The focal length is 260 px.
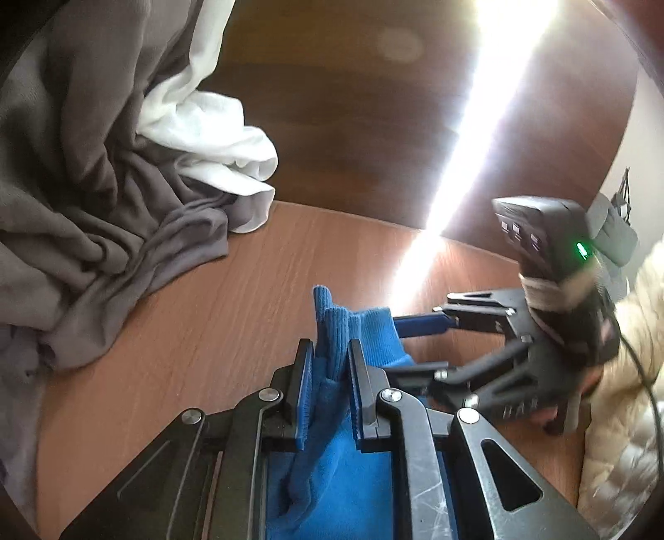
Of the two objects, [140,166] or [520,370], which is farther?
[140,166]

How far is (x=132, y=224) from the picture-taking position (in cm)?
16.3

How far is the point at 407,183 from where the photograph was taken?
0.915ft

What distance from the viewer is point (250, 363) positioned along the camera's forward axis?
179 millimetres

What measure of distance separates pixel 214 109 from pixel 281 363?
0.235 m

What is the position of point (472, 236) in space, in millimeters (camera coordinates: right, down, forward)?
(203, -62, 315)

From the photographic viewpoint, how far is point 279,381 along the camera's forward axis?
9.0 centimetres

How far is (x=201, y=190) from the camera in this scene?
208 millimetres

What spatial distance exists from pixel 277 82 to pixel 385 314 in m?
0.245

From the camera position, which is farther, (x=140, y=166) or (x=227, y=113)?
(x=227, y=113)

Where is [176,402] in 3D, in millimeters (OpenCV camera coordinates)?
(-112, 90, 146)

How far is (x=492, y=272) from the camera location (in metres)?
0.295

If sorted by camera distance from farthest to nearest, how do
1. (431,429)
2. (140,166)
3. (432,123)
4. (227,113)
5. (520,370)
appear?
(432,123), (227,113), (140,166), (520,370), (431,429)

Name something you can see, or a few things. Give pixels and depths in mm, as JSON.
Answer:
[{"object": "white cloth", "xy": [212, 137], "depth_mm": 183}]

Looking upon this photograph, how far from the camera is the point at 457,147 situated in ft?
0.758

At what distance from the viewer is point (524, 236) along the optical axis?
0.101 metres

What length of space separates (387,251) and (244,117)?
0.223m

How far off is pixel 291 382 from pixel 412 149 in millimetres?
264
